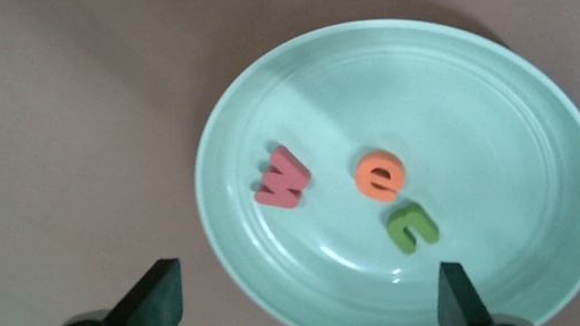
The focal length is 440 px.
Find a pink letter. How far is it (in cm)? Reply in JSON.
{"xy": [286, 178], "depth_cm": 23.3}
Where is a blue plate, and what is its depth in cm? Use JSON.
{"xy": [500, 155], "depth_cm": 21.3}
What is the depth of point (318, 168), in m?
0.233
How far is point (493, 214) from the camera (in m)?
0.228
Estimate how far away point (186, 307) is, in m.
0.305
